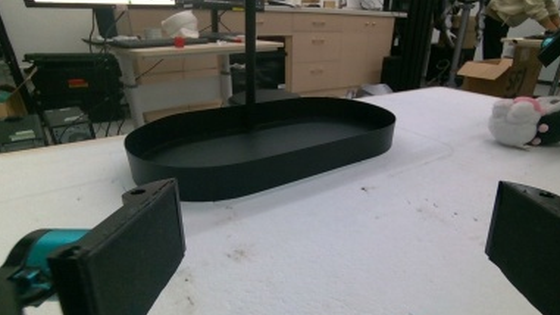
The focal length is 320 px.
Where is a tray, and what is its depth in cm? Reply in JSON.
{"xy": [234, 150], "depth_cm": 34.5}
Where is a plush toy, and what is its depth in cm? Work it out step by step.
Position in the image: (531, 121)
Edge pixels: (550, 143), (552, 97)
Apparent size = √((552 − 550)² + (143 − 97)²) = 46 px
Physical size ≈ 5.4 cm
Depth = focal length × physical size ÷ apparent size = 320 × 5.4 ÷ 46 = 37.6 cm
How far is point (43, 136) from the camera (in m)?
1.196
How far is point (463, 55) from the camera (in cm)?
336.9
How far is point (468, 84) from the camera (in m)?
2.176
